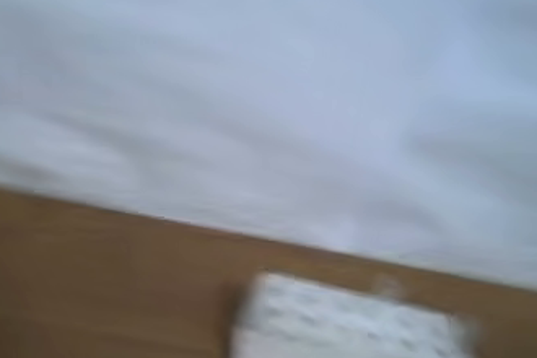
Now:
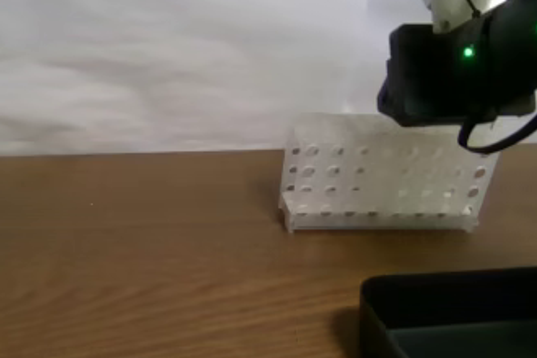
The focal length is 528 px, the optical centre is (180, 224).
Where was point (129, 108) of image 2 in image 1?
[118, 170]
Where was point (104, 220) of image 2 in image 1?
[57, 315]
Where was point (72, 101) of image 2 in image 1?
[60, 153]
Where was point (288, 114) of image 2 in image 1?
[283, 209]
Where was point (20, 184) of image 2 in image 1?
out of view
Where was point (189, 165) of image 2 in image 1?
[167, 243]
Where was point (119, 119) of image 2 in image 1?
[107, 178]
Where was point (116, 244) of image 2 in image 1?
[58, 357]
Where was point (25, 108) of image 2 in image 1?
[11, 149]
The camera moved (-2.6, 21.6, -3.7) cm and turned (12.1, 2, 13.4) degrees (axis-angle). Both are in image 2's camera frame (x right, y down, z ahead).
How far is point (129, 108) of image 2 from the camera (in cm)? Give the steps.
Match in image 1: (118, 170)
Lens distortion: small
Corrected for the turn = (118, 170) rotated by (-12.1, -2, -13.4) degrees = (101, 299)
Disparity in y = 299 - 108 = 191 px
Pixels from centre = 299 - 224 = 75 px
Depth = (focal length · move down - pixels from centre · move ahead) / disparity = (528 · 21.6 - 75 · (-3.7)) / 191 = (11404.8 - (-277.5)) / 191 = 11682.3 / 191 = 61.2 cm
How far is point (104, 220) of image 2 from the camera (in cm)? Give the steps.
Match in image 1: (57, 315)
Lens distortion: small
Corrected for the turn = (57, 315) rotated by (-12.1, -2, -13.4) degrees = (69, 468)
Disparity in y = 468 - 220 = 248 px
Pixels from centre = 468 - 224 = 244 px
Depth = (focal length · move down - pixels from centre · move ahead) / disparity = (528 · 21.6 - 244 · (-3.7)) / 248 = (11404.8 - (-902.8)) / 248 = 12307.6 / 248 = 49.6 cm
